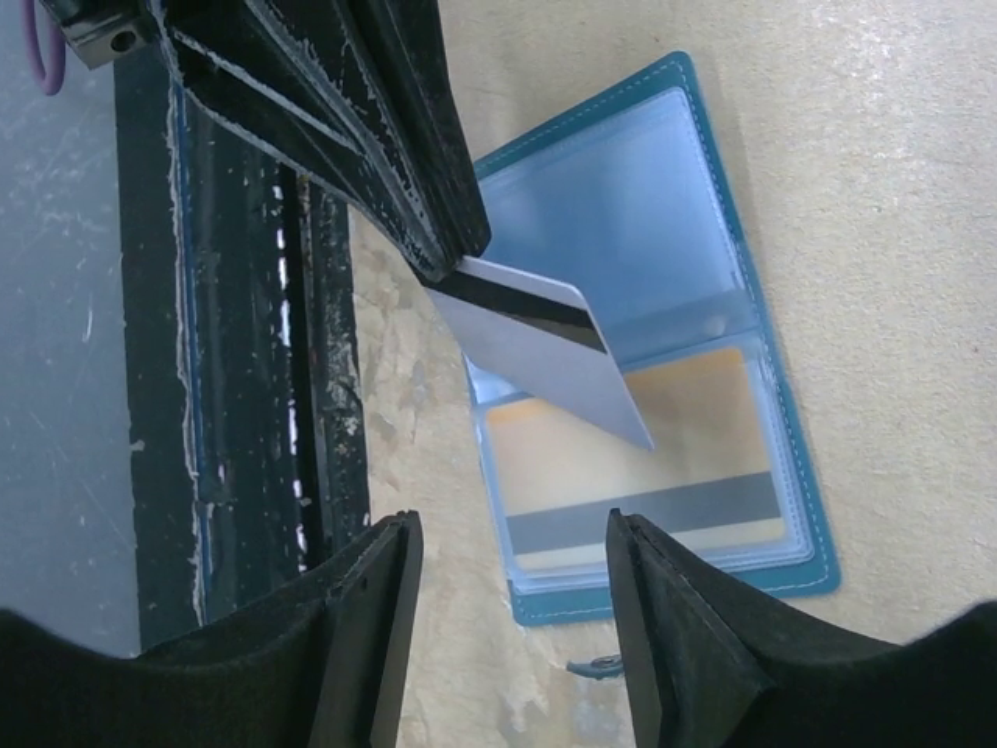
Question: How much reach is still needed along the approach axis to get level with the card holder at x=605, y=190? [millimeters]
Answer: 106 millimeters

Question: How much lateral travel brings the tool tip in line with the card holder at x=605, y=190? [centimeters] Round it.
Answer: 3 centimeters right

